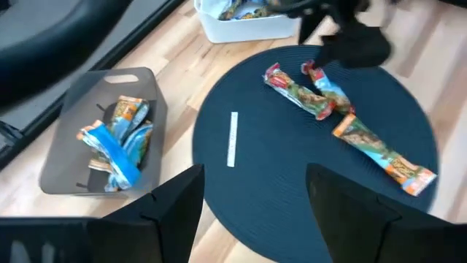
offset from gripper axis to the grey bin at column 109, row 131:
Left by 20.6 cm, then down by 6.7 cm.
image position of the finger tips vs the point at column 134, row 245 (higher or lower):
Higher.
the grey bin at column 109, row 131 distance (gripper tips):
32.9 cm.
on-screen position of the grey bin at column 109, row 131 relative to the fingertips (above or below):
Above.
